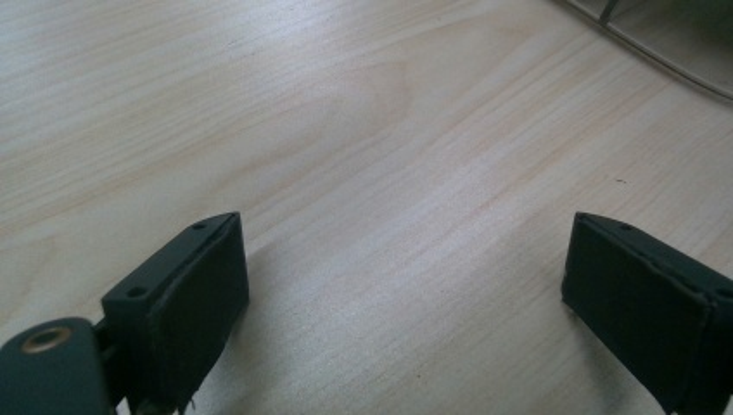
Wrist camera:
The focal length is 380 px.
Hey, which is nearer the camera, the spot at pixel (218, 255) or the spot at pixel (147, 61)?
the spot at pixel (218, 255)
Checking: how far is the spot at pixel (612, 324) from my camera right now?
approx. 75 mm
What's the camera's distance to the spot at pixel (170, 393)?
approx. 61 mm
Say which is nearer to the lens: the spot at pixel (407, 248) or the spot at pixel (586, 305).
the spot at pixel (586, 305)
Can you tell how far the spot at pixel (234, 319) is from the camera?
approx. 88 mm
